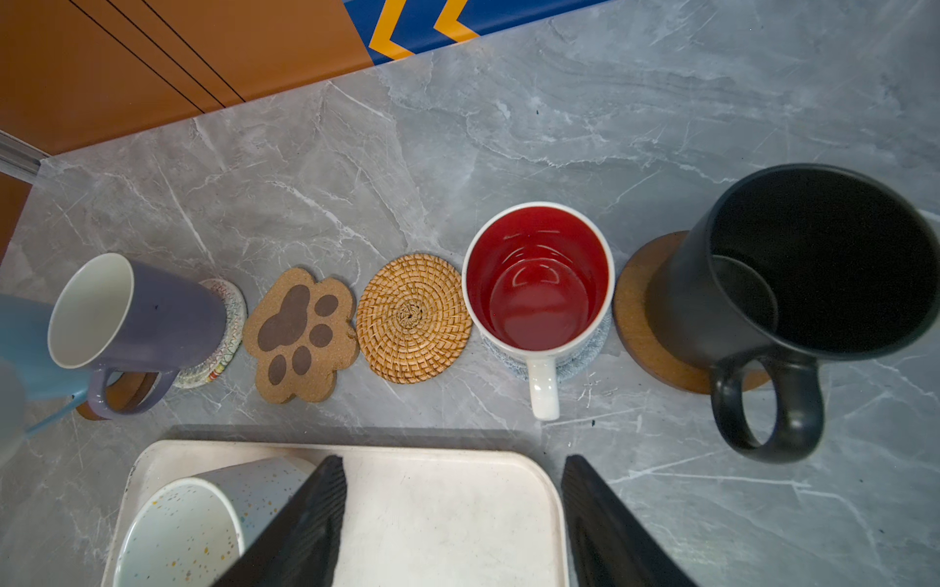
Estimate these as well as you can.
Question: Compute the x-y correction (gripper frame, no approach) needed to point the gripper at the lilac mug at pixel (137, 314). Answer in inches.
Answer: 9.6 inches left, then 1.9 inches down

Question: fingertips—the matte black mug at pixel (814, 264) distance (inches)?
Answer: 8.7 inches

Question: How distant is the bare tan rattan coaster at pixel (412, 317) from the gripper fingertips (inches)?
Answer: 7.8 inches

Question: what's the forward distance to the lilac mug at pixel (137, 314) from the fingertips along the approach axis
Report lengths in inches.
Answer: 6.2 inches

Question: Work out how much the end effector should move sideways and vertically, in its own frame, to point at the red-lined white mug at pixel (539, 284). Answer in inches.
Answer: 2.6 inches right, then 1.2 inches down

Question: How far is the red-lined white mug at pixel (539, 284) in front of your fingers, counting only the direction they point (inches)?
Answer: 6.7 inches

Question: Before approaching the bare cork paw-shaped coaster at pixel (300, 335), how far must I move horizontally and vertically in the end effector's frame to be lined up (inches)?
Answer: 5.7 inches left, then 3.6 inches down

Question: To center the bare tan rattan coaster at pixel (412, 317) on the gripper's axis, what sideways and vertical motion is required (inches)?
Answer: 1.4 inches left, then 2.6 inches down

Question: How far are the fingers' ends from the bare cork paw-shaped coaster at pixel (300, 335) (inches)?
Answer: 10.2 inches

